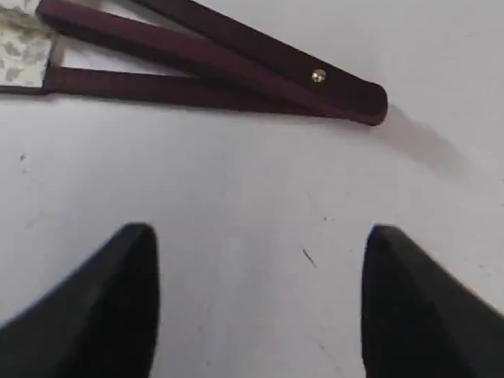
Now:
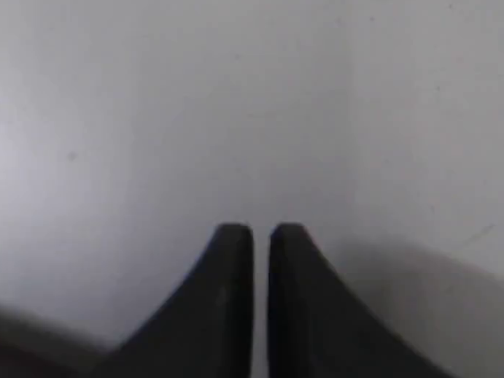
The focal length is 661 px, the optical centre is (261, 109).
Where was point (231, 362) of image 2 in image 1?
on the gripper
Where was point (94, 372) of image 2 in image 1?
on the gripper
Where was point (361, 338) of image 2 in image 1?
on the gripper
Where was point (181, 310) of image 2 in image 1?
on the gripper
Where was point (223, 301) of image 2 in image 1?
on the gripper
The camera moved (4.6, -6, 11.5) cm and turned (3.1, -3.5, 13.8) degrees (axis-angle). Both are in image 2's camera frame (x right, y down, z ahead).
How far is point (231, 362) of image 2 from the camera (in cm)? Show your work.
In image 1: it moves with the camera, so can't triangulate
Estimated depth ≈ 7.6 cm
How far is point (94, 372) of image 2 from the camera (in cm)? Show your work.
In image 1: it moves with the camera, so can't triangulate
Estimated depth ≈ 6.8 cm
